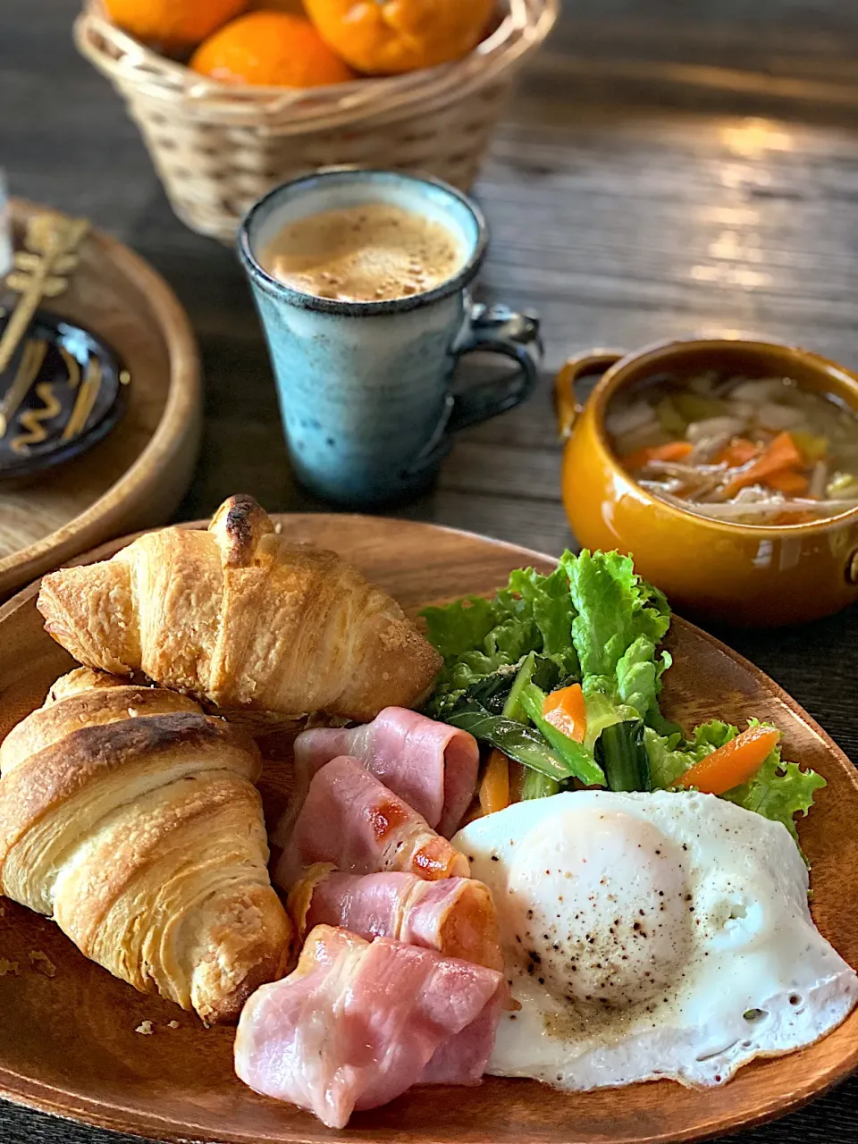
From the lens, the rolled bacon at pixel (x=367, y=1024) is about 454 millimeters away.
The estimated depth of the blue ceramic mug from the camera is 569 millimeters.
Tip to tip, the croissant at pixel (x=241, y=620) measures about 121 millimeters.
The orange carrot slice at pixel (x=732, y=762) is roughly 12 millimeters across.
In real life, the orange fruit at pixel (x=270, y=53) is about 60 millimeters long.
